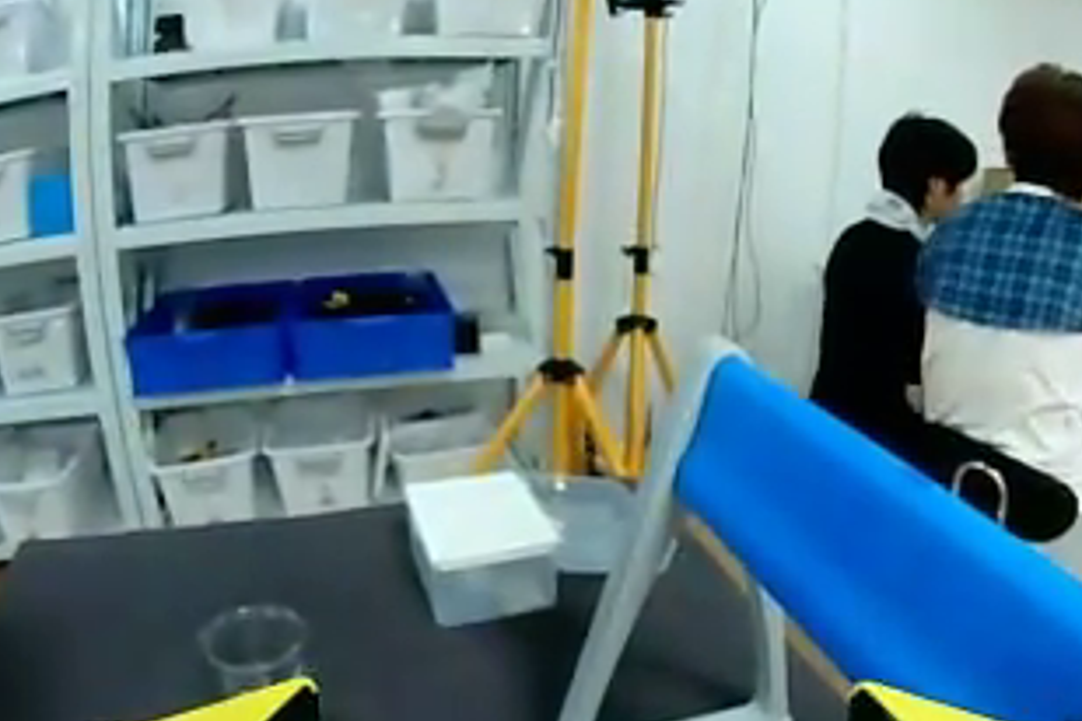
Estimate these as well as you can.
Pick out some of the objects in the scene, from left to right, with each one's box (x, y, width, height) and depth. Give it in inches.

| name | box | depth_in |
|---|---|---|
| white storage bin | [119, 122, 116, 102] | 59.7 |
| blue storage bin | [126, 280, 168, 119] | 62.1 |
| white storage bin | [151, 410, 108, 115] | 73.6 |
| white storage bin | [242, 112, 115, 98] | 62.8 |
| white storage bin | [266, 399, 109, 115] | 75.1 |
| blue storage bin | [287, 273, 168, 109] | 70.3 |
| white storage bin | [382, 105, 119, 98] | 66.1 |
| white storage bin | [406, 472, 151, 154] | 21.8 |

